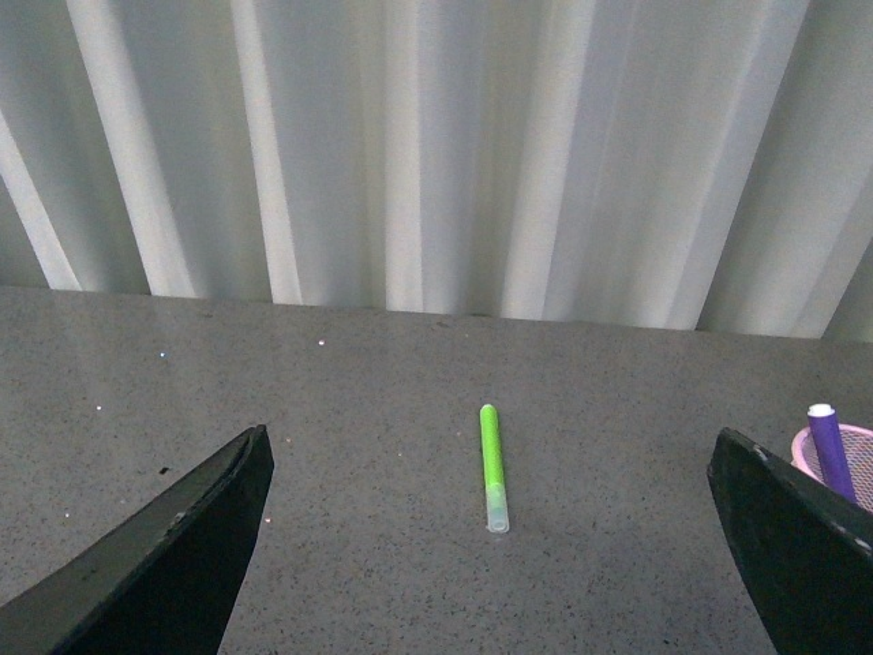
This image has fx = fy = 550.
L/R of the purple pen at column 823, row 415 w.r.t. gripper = right
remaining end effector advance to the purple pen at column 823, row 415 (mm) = 207
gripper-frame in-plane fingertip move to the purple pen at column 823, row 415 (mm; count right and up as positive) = (250, -157)
